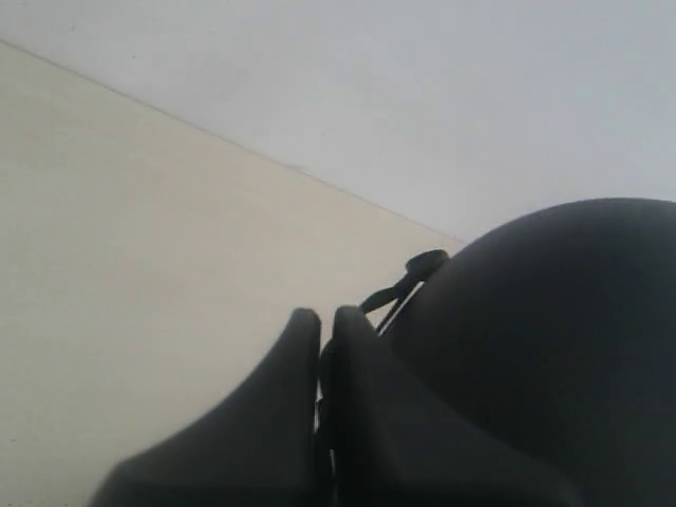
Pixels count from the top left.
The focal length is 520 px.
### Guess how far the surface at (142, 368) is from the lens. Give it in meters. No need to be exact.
Maybe 0.40 m.

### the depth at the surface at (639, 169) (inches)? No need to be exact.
Somewhere near 26 in.

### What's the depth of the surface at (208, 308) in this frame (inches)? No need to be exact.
Depth: 19 in.

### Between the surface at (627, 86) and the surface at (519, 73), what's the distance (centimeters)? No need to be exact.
12 cm

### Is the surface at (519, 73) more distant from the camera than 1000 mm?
nope

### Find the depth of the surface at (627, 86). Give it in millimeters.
About 527 mm from the camera.

